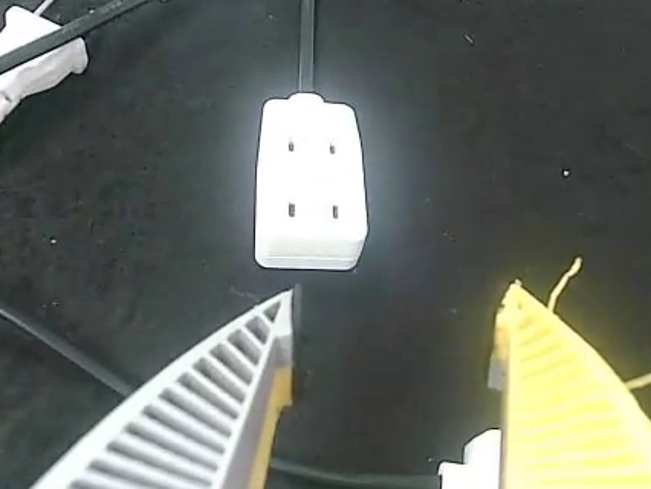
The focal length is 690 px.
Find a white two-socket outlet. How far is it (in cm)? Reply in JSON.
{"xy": [312, 207], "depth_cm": 19.1}
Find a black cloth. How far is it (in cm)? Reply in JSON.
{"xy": [566, 40], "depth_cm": 29.2}
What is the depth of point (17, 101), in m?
0.20
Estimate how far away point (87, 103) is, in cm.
21.8
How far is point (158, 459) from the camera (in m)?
0.09
